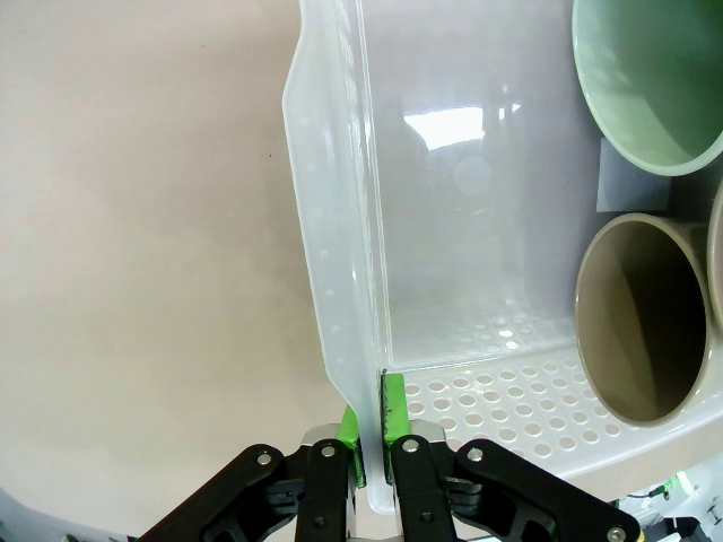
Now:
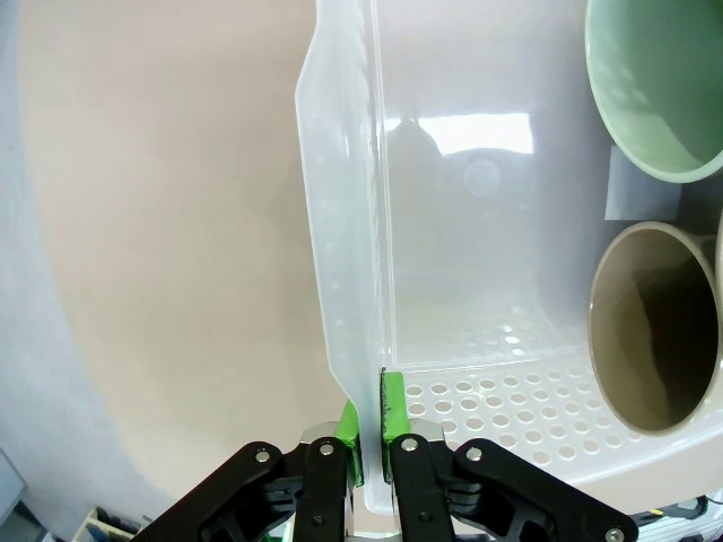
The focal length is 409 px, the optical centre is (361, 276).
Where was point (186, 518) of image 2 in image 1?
on the gripper
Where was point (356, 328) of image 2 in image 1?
moved
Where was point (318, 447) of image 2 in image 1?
on the gripper
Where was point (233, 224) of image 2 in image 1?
out of view
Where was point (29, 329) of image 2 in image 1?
out of view
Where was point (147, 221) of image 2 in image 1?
out of view
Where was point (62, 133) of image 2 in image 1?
out of view
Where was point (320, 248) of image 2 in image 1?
moved
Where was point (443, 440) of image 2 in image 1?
on the gripper
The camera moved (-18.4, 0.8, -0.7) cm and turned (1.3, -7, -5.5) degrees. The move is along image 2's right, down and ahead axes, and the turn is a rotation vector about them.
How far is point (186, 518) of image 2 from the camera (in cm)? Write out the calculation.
In image 1: it moves with the camera, so can't triangulate
Depth by eye ~ 7.6 cm
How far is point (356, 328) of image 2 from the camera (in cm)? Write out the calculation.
In image 1: it moved, so can't triangulate
Depth by eye ~ 10.1 cm
